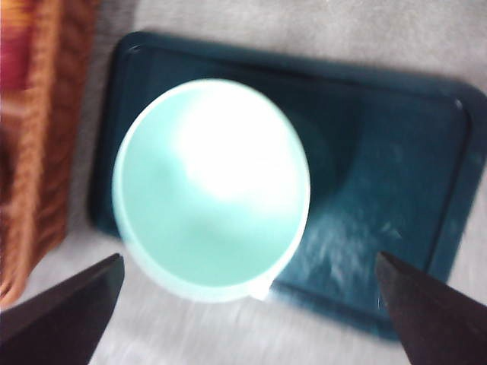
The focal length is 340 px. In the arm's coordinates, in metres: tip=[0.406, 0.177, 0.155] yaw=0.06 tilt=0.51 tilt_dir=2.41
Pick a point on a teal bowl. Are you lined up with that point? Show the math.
Teal bowl: pixel (209, 191)
Spot straight below the gripper: (299, 233)
Offset right in the image ≈ -0.074 m
Offset up in the image ≈ 0.020 m
Image right, in the arm's axes = (cos(yaw), sin(yaw)) = (cos(0.06), sin(0.06)) = (0.998, 0.060)
Image up, in the arm's axes = (-sin(yaw), cos(yaw)) = (-0.060, 0.998)
Move = offset right · image right + offset up · image up = -0.074 · (0.998, 0.060) + 0.020 · (-0.060, 0.998) = (-0.075, 0.016) m
Target = tip + move = (0.406, 0.177) + (-0.075, 0.016) = (0.331, 0.193) m
Length of the move = √((-0.075)² + 0.016²) = 0.077 m
Lined up (within 0.02 m)? 0.077 ≥ 0.02, so no
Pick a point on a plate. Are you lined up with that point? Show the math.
Plate: pixel (396, 191)
Spot straight below the gripper: (299, 233)
Offset right in the image ≈ 0.049 m
Offset up in the image ≈ 0.023 m
Image right, in the arm's axes = (cos(yaw), sin(yaw)) = (cos(0.06), sin(0.06)) = (0.998, 0.060)
Image up, in the arm's axes = (-sin(yaw), cos(yaw)) = (-0.060, 0.998)
Move = offset right · image right + offset up · image up = 0.049 · (0.998, 0.060) + 0.023 · (-0.060, 0.998) = (0.048, 0.026) m
Target = tip + move = (0.406, 0.177) + (0.048, 0.026) = (0.454, 0.203) m
Length of the move = √(0.048² + 0.026²) = 0.055 m
Lined up (within 0.02 m)? 0.055 ≥ 0.02, so no
